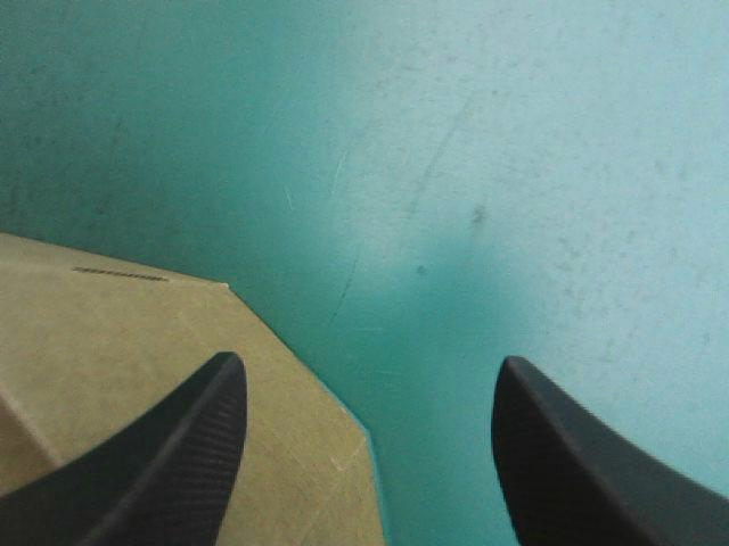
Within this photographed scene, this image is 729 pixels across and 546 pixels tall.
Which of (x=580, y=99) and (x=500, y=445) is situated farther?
(x=580, y=99)

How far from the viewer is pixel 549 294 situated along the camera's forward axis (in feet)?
0.861

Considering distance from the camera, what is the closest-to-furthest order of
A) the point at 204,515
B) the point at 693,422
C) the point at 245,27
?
the point at 204,515
the point at 693,422
the point at 245,27

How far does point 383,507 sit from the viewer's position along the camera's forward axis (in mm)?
275

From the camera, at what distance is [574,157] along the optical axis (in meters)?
0.260

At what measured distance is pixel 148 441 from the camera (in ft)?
0.272

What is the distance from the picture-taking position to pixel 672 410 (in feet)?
0.833

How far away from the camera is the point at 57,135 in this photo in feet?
1.002

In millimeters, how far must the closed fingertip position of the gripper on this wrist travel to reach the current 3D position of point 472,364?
157

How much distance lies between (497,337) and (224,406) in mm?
185

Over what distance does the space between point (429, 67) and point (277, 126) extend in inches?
3.18

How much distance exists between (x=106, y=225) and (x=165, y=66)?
0.089 metres

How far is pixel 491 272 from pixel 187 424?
7.87 inches

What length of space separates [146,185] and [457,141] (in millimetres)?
162

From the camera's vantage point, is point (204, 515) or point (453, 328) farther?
point (453, 328)

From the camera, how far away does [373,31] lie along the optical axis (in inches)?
10.81

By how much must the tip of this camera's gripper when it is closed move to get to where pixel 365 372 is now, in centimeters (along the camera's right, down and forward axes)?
(0.0, 3.0, 15.5)

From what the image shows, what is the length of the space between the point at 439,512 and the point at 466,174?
162 millimetres

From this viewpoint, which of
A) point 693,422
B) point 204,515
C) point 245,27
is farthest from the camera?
point 245,27

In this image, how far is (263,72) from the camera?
11.22 inches

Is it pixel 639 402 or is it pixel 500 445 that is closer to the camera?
pixel 500 445

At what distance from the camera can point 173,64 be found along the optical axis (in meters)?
0.293

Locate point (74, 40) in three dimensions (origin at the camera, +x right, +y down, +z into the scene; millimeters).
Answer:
(-154, -110, 303)

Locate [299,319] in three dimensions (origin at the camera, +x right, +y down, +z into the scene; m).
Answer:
(-0.032, 0.036, 0.283)

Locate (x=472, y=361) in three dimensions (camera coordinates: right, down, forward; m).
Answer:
(0.052, 0.055, 0.269)

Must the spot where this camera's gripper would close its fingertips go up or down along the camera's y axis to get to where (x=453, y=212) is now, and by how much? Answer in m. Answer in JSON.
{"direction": "up", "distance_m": 0.049}

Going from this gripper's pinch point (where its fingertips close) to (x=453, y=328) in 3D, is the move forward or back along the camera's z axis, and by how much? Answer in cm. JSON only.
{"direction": "forward", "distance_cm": 14.8}
